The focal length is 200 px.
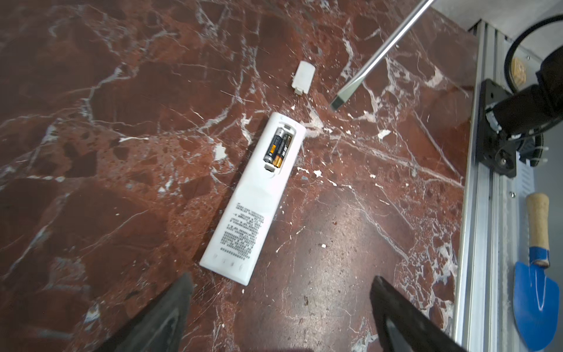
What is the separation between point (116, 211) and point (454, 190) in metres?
0.44

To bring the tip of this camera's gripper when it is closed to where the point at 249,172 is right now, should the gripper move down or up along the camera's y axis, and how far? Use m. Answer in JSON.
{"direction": "up", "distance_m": 0.054}

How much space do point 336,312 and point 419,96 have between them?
0.35 metres

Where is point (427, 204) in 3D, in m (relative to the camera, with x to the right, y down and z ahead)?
(0.210, 0.038, 0.281)

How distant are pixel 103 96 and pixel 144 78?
0.153ft

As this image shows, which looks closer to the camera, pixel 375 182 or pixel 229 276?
pixel 229 276

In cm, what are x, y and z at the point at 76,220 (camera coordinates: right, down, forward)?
(-18.8, 3.9, 18.2)

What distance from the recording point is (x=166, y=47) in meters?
0.26

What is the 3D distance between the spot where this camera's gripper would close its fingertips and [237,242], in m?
0.11

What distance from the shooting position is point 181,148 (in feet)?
0.74

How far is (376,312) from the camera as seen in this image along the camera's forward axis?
8.8cm

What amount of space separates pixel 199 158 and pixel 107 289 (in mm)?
137

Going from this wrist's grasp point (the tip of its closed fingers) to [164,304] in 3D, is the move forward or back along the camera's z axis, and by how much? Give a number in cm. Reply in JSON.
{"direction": "back", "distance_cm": 1.8}

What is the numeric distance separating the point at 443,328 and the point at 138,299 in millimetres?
329

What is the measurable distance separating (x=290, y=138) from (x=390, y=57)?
0.913ft

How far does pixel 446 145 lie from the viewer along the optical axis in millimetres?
327

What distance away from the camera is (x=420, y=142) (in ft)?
1.04

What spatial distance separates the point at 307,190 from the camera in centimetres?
24.5

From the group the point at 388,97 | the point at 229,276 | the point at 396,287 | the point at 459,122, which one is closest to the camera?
the point at 229,276

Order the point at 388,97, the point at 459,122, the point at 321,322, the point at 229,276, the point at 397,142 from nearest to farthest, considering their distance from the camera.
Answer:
the point at 229,276 < the point at 321,322 < the point at 397,142 < the point at 388,97 < the point at 459,122

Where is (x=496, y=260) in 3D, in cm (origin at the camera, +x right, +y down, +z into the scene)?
(30.5, 11.2, 27.7)

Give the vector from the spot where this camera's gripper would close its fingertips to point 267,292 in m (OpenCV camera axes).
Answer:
(-0.012, 0.060, 0.106)

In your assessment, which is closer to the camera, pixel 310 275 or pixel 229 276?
pixel 229 276

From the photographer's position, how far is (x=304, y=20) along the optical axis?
1.119ft

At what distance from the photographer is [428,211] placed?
27.7 centimetres

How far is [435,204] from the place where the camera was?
28.4cm
